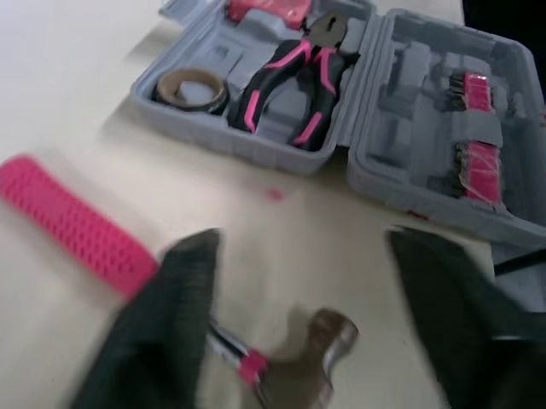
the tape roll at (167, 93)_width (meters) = 0.038
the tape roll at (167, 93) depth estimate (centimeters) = 18.4
